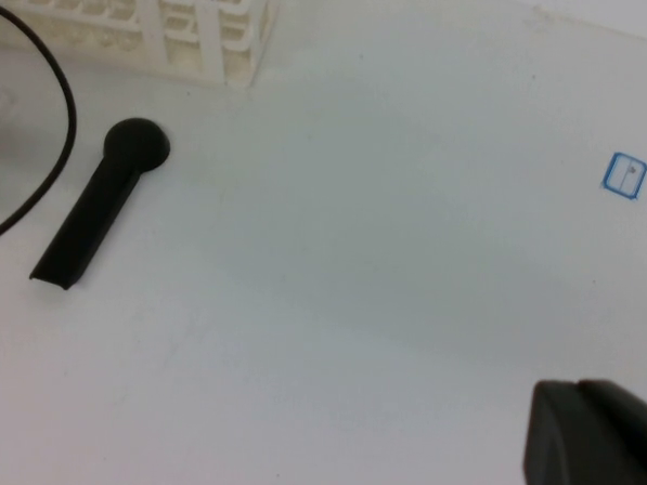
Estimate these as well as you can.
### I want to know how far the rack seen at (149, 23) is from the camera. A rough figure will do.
46 cm

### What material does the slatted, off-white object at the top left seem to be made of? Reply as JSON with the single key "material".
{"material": "plastic"}

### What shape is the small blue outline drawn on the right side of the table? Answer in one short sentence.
It is roughly a rectangle.

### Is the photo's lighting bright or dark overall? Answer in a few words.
Bright overall

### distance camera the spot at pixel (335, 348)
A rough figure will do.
40 cm

